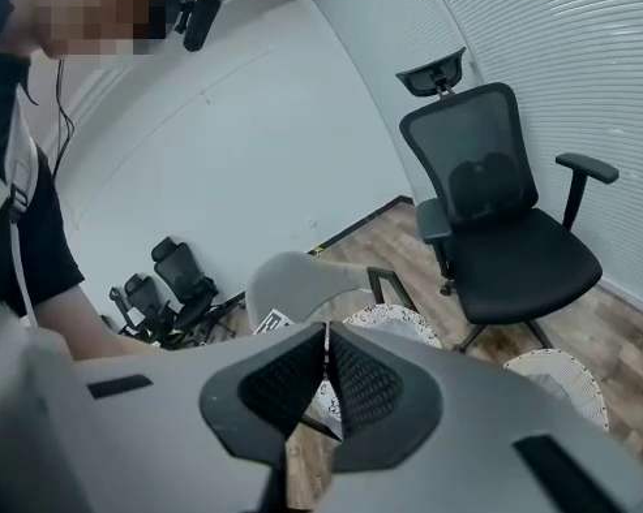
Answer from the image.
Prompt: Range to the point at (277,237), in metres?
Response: about 2.18 m

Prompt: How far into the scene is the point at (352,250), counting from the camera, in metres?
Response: about 2.00 m

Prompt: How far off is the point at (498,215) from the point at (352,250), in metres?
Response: about 1.42 m

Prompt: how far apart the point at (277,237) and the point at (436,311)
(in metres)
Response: about 1.71 m

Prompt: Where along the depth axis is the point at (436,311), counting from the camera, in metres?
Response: about 1.04 m

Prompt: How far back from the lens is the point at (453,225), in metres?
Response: about 0.77 m

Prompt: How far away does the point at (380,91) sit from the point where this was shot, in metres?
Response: about 1.31 m

